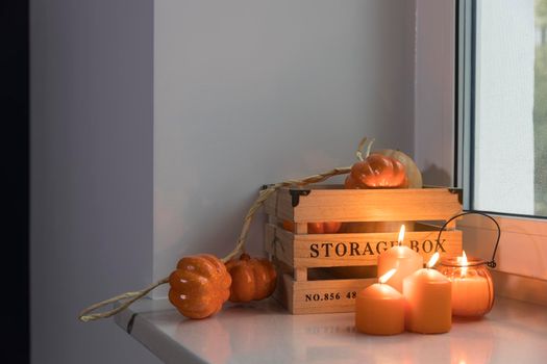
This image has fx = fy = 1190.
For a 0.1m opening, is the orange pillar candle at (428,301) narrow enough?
yes
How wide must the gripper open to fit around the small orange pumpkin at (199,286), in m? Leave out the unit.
0.07
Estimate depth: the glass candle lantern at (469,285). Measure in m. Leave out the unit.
1.43
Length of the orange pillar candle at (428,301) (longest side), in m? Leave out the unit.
0.09
